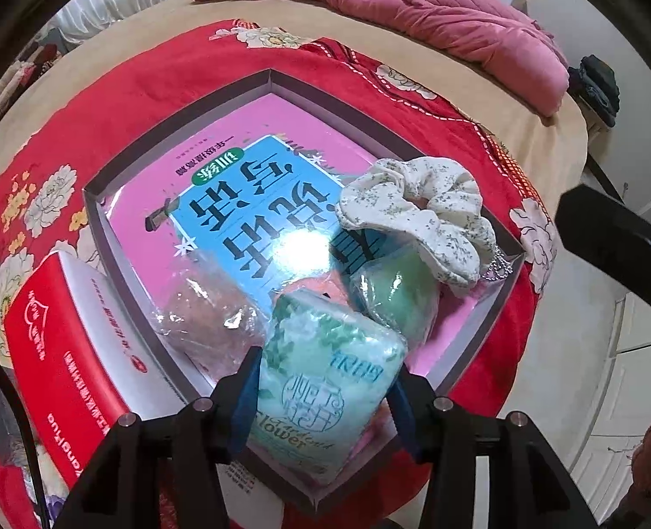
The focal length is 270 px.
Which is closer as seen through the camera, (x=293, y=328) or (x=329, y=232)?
(x=293, y=328)

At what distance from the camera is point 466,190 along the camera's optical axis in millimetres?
154

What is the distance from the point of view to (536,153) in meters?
0.271

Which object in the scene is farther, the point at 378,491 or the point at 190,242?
the point at 190,242

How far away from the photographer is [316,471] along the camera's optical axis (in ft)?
0.286

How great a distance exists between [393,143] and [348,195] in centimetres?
8.9

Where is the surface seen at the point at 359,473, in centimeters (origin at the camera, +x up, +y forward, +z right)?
(-11.2, 11.1, 1.9)

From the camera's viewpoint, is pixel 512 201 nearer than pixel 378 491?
No

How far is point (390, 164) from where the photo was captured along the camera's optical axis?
161 mm

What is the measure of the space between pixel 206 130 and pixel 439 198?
216 mm

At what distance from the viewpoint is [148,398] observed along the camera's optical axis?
0.083m

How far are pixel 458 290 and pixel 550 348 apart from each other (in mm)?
911

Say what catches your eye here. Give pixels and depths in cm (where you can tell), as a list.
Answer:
- tissue pack [328, 379]: 8.7 cm
- box [61, 371]
- blanket [162, 78]
- tray [494, 309]: 15.0 cm
- scrunchie [420, 209]

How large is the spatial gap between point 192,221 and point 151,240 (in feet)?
0.121

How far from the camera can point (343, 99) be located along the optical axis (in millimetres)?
243

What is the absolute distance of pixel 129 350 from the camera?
9.9 cm

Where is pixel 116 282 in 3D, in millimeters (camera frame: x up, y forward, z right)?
(-9, 136, -136)

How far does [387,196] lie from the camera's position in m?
0.138
